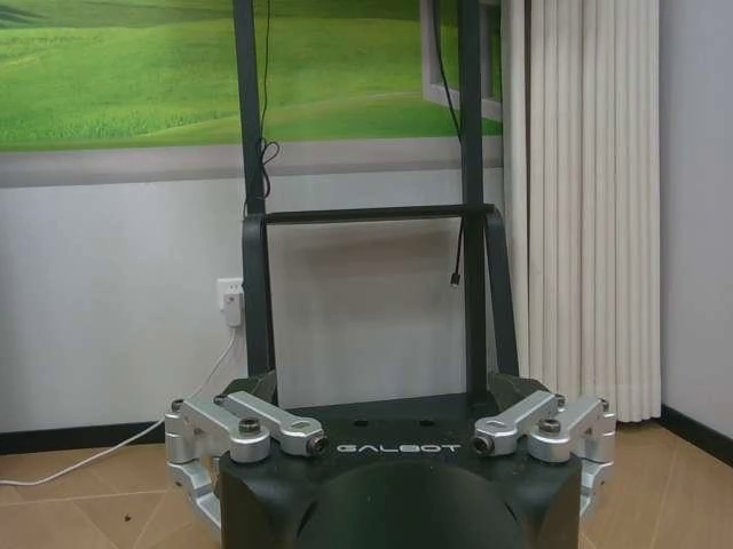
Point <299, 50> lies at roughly 1103 mm from the camera.
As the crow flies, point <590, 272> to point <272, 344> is 784 mm.
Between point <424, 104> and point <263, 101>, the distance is 405 mm.
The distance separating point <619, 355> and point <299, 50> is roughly 1097 mm.
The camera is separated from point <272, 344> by 1046 mm.
